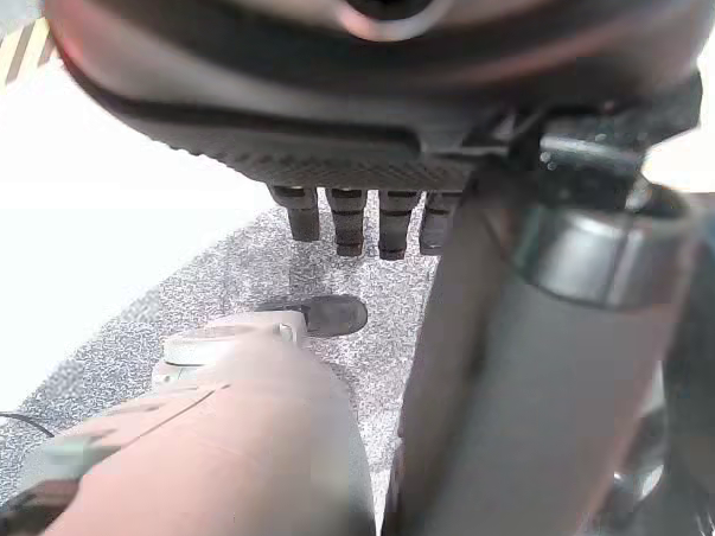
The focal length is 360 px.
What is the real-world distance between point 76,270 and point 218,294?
0.712 feet

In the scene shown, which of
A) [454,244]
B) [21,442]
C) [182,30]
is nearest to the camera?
[182,30]

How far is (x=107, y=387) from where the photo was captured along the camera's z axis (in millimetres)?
592

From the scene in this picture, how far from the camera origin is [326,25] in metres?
0.047

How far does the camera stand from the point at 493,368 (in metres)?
0.060

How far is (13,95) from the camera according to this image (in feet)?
1.871

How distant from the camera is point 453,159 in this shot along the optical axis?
64 millimetres

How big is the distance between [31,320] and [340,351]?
1.614ft

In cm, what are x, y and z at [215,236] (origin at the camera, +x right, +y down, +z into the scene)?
(-23.9, -5.3, 61.6)

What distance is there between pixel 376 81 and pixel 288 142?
2.1cm

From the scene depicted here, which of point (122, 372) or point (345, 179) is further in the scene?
point (122, 372)

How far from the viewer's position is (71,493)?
13.5cm

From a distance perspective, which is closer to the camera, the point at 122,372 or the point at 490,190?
the point at 490,190

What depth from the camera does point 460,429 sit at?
0.219ft

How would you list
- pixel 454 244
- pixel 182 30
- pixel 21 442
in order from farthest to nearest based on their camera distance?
1. pixel 21 442
2. pixel 454 244
3. pixel 182 30

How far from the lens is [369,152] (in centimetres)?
6.5

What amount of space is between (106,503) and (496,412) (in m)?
0.147

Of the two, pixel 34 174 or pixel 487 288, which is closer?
pixel 487 288

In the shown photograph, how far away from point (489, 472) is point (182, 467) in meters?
0.134

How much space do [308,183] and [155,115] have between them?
0.037 metres

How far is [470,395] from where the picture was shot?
0.064 m

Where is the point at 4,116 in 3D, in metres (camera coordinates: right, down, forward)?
(-0.541, -0.231, 0.567)

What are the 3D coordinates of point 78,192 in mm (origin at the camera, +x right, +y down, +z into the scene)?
(-437, -118, 583)
